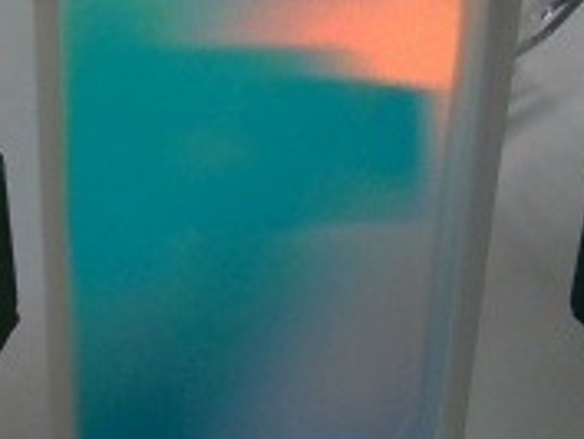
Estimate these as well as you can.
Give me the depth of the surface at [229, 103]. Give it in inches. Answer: Its depth is about 4.2 in.
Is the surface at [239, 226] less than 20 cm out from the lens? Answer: yes
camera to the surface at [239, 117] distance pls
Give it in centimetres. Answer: Its depth is about 10.8 cm.
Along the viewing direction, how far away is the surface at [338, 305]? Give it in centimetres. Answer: It's roughly 12.2 cm from the lens.
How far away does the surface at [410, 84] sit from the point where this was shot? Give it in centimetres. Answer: Depth: 11.2 cm.
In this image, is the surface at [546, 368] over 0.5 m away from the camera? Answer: no
